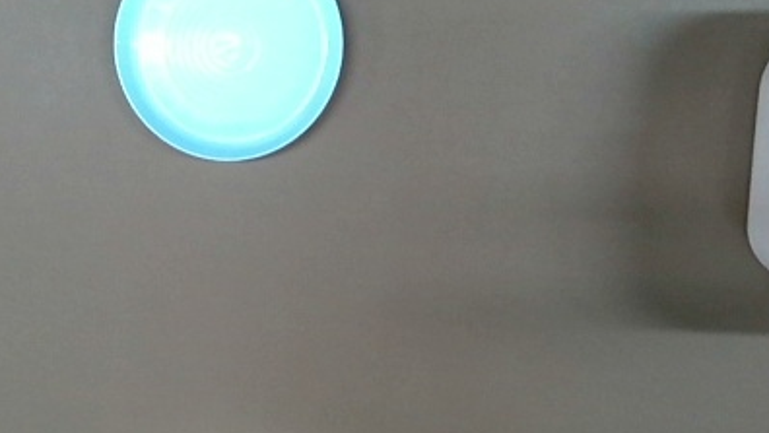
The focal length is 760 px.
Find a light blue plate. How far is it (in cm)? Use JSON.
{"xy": [228, 32], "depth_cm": 61.1}
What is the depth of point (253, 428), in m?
0.659
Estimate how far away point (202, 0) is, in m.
0.608
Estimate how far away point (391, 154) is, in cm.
62.0
